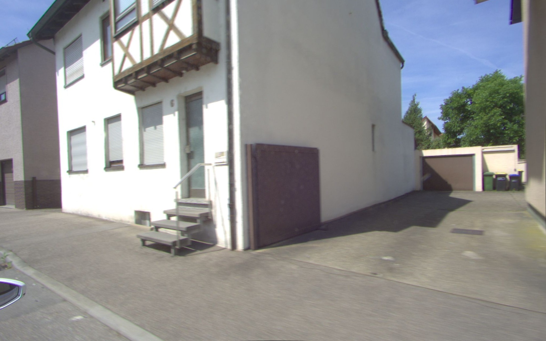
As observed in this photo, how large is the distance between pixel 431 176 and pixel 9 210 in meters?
21.8

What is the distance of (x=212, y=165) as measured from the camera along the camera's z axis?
5.25 meters

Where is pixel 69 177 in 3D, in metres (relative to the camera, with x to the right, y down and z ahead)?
(-7.30, 0.06, 10.02)

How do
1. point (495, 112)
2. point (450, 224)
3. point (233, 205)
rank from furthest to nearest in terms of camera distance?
point (495, 112)
point (450, 224)
point (233, 205)

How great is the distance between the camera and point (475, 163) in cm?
1677

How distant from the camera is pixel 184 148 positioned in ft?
19.7

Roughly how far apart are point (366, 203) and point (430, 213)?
6.82ft

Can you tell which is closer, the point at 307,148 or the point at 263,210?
the point at 263,210

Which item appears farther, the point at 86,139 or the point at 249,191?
the point at 86,139

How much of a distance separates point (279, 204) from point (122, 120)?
493 centimetres

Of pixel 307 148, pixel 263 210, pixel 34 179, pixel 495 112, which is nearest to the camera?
pixel 263 210

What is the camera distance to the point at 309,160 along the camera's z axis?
20.8 ft

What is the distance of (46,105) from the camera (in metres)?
12.6

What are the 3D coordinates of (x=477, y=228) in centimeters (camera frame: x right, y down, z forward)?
(497, 123, 678)

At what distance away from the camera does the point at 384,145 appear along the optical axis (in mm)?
11911

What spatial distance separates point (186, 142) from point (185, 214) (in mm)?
1593

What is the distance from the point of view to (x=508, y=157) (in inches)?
647

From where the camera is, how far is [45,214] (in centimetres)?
960

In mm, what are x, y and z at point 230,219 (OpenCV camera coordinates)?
(-758, 744, 4902)

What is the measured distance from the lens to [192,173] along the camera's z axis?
194 inches

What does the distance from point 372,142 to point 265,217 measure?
683 centimetres

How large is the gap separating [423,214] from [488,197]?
703cm

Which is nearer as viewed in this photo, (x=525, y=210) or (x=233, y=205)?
(x=233, y=205)
